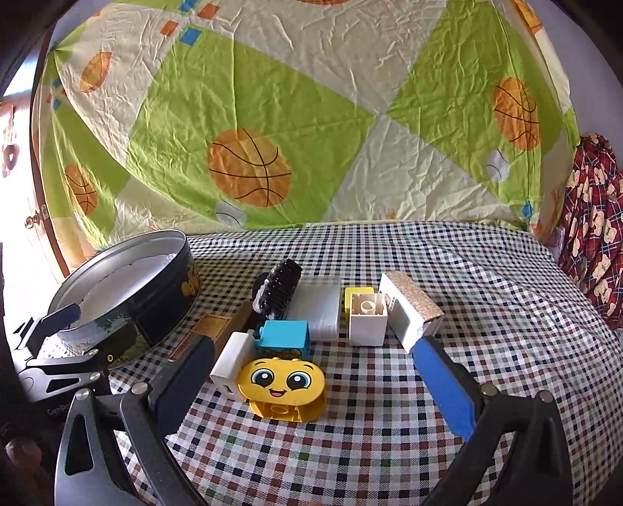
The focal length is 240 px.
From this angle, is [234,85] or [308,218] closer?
[234,85]

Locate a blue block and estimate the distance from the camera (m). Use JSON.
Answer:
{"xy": [286, 335], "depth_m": 0.193}

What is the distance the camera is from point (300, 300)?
24.6 cm

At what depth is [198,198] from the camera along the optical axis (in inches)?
17.43

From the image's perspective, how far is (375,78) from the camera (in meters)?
0.297

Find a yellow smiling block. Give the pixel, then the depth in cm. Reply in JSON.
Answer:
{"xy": [282, 383], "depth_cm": 15.2}

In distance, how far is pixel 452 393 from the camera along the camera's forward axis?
0.230 ft

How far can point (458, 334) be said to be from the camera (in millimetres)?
207

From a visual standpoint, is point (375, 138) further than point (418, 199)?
No

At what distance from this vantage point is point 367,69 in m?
0.288

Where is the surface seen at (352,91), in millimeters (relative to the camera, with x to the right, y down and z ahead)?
(64, -292, 314)

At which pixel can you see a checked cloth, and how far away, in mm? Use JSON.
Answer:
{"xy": [448, 273], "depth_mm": 300}

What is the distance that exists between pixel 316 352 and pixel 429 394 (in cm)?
10.9

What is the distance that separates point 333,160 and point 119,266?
0.457m

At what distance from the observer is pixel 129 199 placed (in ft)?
1.432

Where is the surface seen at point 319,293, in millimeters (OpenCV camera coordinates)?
(5, 27, 254)

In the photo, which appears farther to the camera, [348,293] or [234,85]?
[234,85]

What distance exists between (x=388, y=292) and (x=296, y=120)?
0.315 metres

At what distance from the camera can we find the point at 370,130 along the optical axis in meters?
0.351

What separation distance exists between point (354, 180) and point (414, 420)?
38.3cm
